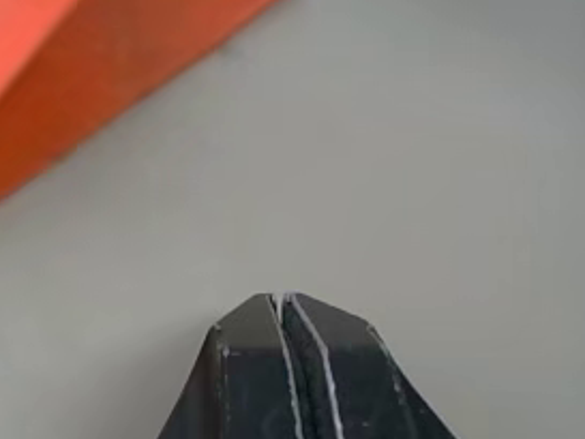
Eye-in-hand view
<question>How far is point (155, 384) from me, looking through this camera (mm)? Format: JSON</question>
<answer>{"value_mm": 95}</answer>
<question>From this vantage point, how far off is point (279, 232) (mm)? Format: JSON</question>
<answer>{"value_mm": 110}</answer>
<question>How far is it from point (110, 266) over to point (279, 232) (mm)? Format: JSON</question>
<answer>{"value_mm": 22}</answer>
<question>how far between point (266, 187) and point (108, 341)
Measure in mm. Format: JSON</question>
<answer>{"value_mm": 31}</answer>
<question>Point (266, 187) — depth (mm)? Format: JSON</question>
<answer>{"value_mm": 114}</answer>
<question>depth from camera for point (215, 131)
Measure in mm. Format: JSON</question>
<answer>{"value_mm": 118}</answer>
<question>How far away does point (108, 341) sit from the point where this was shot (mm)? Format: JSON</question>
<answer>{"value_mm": 96}</answer>
